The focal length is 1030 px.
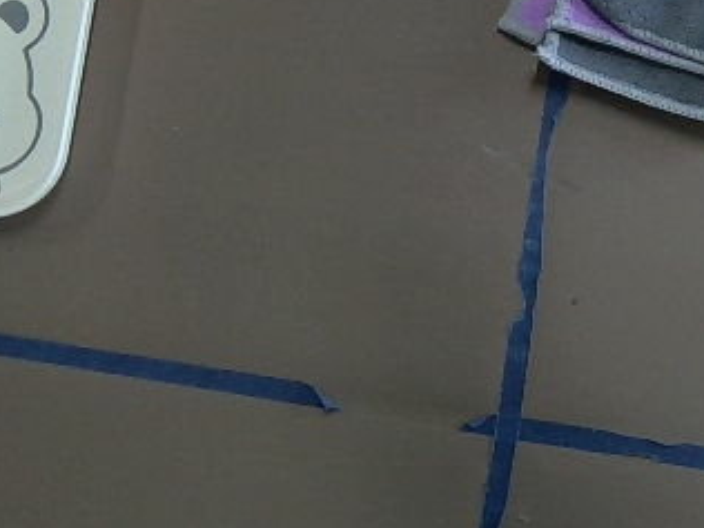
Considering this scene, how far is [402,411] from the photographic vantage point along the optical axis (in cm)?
45.7

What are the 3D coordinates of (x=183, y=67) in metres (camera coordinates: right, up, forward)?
(-0.076, 0.090, 0.478)

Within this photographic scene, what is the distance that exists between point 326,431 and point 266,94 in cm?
15.2

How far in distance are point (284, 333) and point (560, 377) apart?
123 mm

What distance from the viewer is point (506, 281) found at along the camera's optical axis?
1.475 feet

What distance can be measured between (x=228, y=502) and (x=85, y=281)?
117 millimetres

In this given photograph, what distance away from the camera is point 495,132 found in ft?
1.48

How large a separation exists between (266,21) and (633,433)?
0.25 m

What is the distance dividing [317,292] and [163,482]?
0.10 m

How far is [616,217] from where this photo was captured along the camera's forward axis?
44.1 cm

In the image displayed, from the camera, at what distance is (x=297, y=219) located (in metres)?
0.47

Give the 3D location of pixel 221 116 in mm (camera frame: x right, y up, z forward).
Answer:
(-59, 67, 474)

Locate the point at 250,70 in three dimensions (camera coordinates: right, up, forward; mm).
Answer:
(-46, 88, 472)

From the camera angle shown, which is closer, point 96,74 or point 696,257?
point 696,257

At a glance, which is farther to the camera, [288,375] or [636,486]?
[288,375]

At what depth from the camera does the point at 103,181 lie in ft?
1.59

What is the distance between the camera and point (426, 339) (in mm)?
456

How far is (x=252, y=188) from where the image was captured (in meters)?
0.47

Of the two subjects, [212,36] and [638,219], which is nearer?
[638,219]

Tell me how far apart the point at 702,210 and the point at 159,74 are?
252 mm

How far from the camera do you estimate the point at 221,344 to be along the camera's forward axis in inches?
18.60
